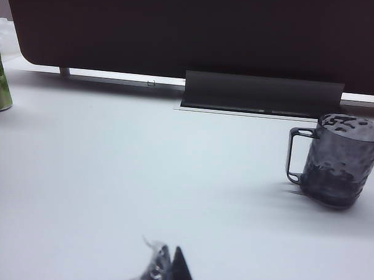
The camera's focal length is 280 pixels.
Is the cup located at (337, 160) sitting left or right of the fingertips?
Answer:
Right!
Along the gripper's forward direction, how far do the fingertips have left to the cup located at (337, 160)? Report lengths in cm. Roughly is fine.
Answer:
About 22 cm, forward only.
